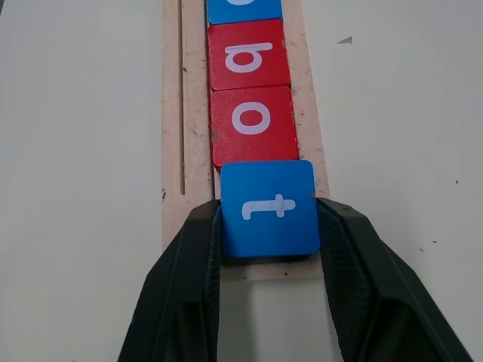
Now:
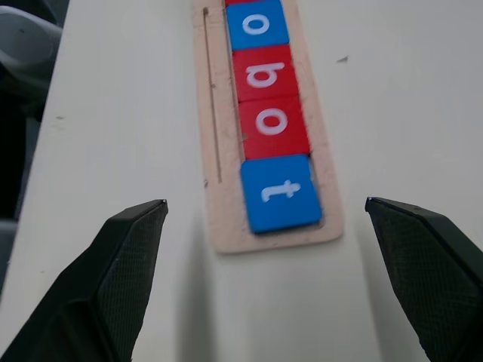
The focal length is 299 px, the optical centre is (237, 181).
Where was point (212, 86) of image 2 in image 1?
[182, 70]
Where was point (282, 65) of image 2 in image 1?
[271, 45]
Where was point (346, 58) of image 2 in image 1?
[350, 39]
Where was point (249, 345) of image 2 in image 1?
out of view
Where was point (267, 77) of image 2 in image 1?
[250, 60]
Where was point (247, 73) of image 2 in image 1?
[226, 54]
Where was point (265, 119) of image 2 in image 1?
[243, 114]
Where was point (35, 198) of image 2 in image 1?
out of view
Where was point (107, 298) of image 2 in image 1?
on the gripper
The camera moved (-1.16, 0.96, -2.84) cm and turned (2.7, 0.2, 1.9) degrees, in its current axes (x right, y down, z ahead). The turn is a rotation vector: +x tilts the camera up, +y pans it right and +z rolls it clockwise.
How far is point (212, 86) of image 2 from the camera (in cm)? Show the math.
Match in image 1: (182, 70)
Lens distortion: small
Corrected for the turn = (182, 70) rotated by (-2.7, -0.2, -1.9) degrees = (178, 88)
Parallax in x = 178 − 212 = -34 px
Pixels from centre = 178 − 237 = -59 px
Depth = (focal length × move right − pixels from centre × move ahead) / parallax = (299 × (-1.16) − (-59) × (-2.84)) / (-34) = (-346.84 − 167.56) / (-34) = -514.4 / (-34) = 15.1 cm
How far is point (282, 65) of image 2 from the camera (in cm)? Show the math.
Match in image 1: (271, 45)
Lens distortion: small
Corrected for the turn = (271, 45) rotated by (-2.7, -0.2, -1.9) degrees = (265, 61)
Parallax in x = 265 − 282 = -17 px
Pixels from centre = 265 − 237 = 28 px
Depth = (focal length × move right − pixels from centre × move ahead) / parallax = (299 × (-1.16) − 28 × (-2.84)) / (-17) = (-346.84 − (-79.52)) / (-17) = -267.32 / (-17) = 15.7 cm
